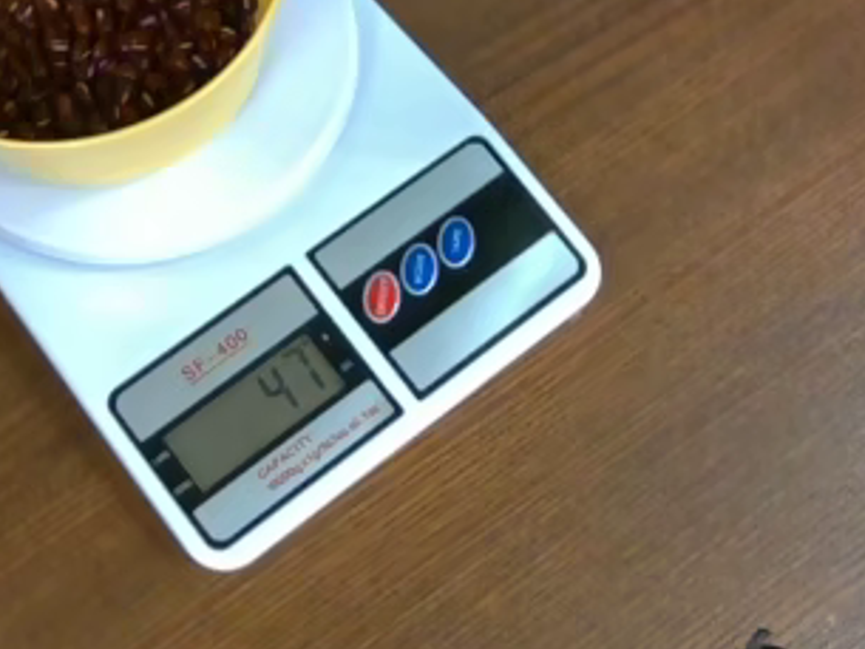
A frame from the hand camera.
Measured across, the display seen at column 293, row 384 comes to 2.0 centimetres.
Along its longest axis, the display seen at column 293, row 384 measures 5.2 centimetres.
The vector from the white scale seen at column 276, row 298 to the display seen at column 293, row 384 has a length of 2.6 centimetres.
